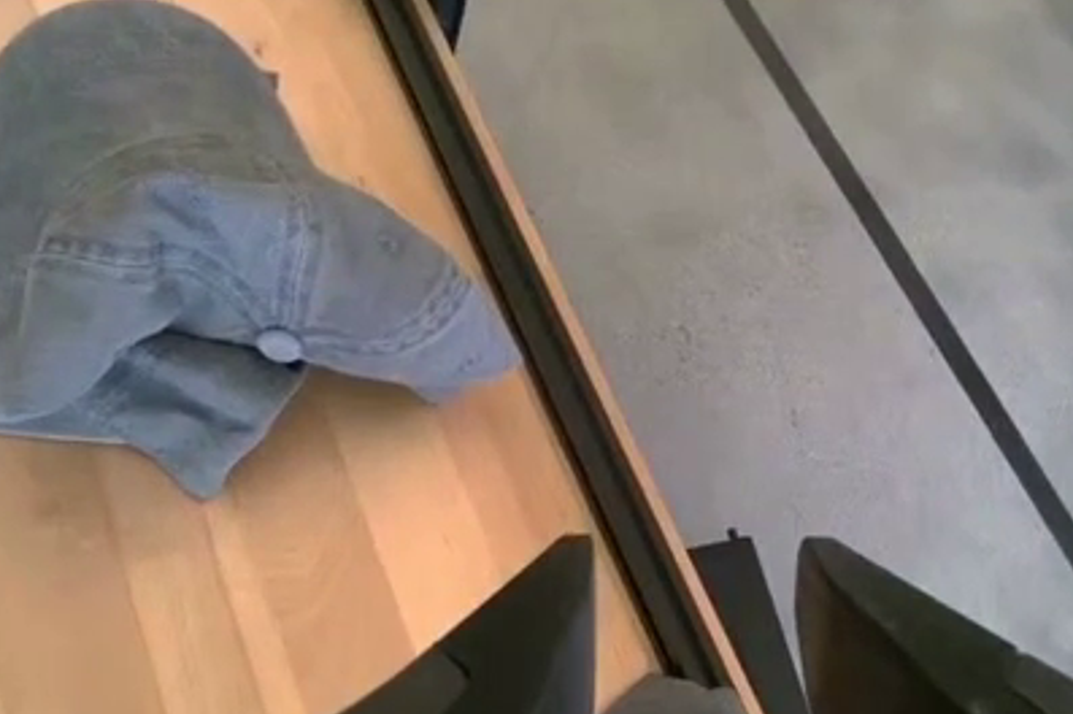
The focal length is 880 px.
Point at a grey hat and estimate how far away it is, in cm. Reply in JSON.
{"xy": [74, 269], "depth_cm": 27.8}
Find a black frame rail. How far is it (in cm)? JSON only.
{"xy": [668, 609], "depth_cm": 40.1}
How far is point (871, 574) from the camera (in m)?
0.093
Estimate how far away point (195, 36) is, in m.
0.365
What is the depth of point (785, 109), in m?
1.979
